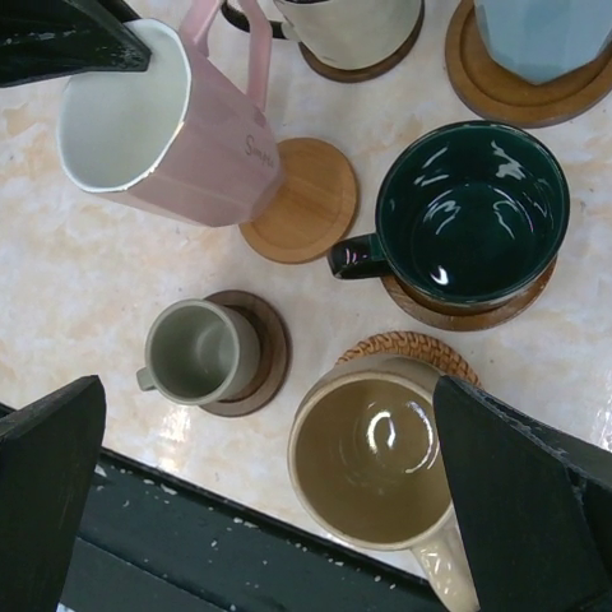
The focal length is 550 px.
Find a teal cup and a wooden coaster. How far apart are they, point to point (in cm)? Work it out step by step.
Teal cup: pixel (472, 198), depth: about 33.0 cm
Wooden coaster: pixel (304, 223), depth: about 38.4 cm
Offset in the image plane: about 9.9 cm
Depth offset = 38.4 - 33.0 = 5.4 cm
Distance = sqrt(offset in the image plane^2 + depth offset^2) = sqrt(9.9^2 + 5.4^2) = 11.3 cm
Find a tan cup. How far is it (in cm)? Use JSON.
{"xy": [364, 453], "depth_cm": 33.4}
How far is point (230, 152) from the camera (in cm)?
27.3
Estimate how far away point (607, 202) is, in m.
0.33
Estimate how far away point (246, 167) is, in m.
0.29
